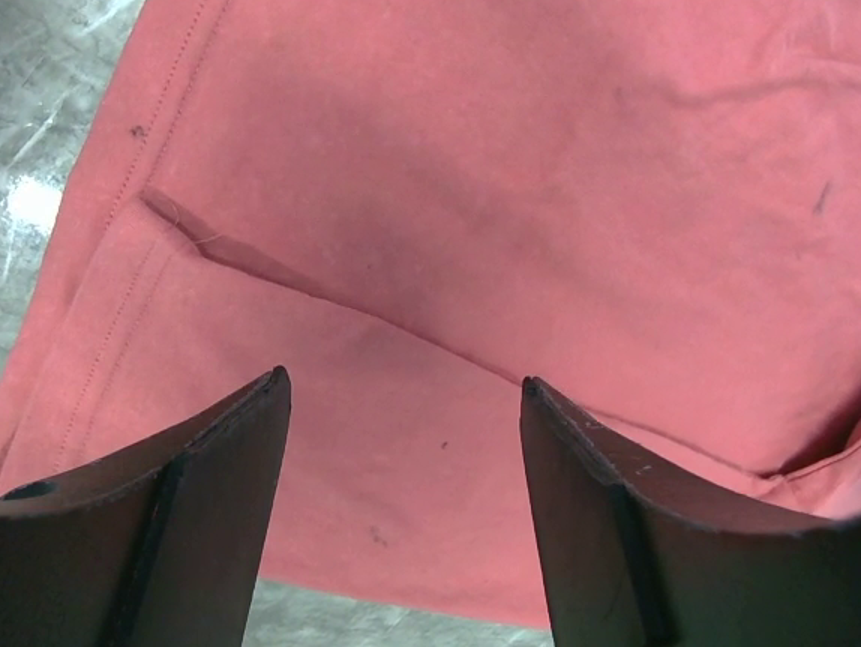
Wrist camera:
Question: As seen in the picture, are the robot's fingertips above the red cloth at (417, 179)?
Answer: no

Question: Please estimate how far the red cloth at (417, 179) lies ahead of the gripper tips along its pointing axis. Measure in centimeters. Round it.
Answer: 9 cm

